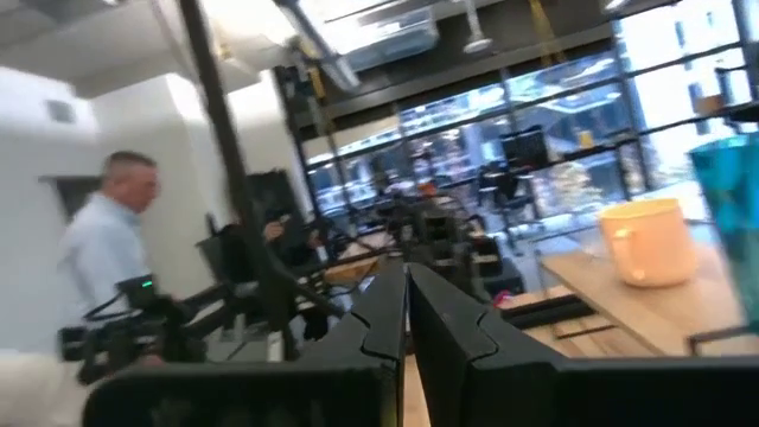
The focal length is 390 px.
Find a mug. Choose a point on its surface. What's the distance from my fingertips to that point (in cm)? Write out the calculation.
Where the fingertips would meet: at (416, 278), depth ~ 10.9 cm
Mug: at (644, 227), depth ~ 41.9 cm
Forward = object depth - fingertip depth = 41.9 - 10.9 = 31.0 cm
Right of the fingertips ~ 28.1 cm
Down from the fingertips ~ -0.2 cm
Distance = sqrt(forward**2 + right**2 + down**2) = sqrt(31.0**2 + 28.1**2 + (-0.2)**2) = 41.8 cm
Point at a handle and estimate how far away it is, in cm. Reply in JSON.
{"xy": [623, 235], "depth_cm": 42.4}
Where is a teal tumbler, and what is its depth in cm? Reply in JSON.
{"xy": [726, 159], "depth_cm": 28.1}
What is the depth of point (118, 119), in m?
3.777
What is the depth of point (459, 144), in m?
4.325
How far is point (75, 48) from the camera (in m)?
3.097
